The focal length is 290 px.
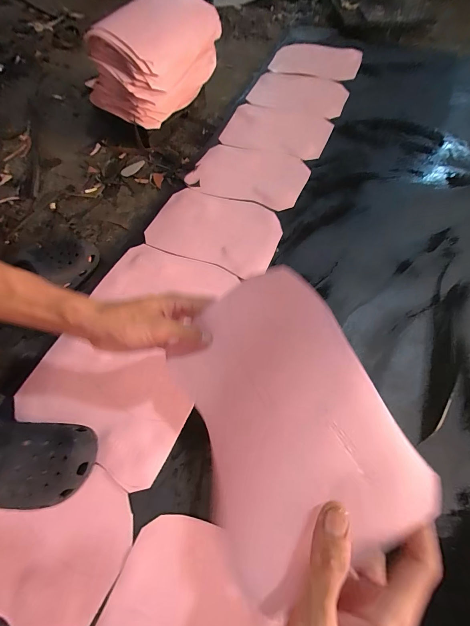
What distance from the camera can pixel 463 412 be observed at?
1.451 feet

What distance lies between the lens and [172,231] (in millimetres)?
630

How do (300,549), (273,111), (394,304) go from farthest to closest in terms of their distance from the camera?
1. (273,111)
2. (394,304)
3. (300,549)

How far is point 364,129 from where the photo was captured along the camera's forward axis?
74.4 centimetres

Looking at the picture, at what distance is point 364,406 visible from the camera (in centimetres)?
21.4

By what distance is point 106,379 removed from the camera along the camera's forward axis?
0.483 meters

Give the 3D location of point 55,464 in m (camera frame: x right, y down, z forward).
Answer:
(-0.241, 0.203, 0.401)

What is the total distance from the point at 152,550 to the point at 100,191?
74.1 centimetres

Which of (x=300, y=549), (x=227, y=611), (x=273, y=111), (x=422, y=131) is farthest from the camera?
(x=273, y=111)

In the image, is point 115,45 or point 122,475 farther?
point 115,45

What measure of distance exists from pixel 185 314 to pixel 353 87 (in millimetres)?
933

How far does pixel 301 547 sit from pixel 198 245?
0.520 meters

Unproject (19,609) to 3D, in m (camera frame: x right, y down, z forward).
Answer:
(-0.262, 0.362, 0.368)

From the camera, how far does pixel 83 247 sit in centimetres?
56.5

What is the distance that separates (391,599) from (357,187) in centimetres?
69.4

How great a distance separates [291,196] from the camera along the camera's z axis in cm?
65.4

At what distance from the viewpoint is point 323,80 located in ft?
2.793

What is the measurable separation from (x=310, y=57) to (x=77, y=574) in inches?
51.99

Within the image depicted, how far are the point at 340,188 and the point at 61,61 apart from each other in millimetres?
1140

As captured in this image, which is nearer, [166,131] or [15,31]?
[166,131]

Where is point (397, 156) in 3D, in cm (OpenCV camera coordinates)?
(39.3, -38.1, 68.2)

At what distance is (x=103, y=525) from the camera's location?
402 mm
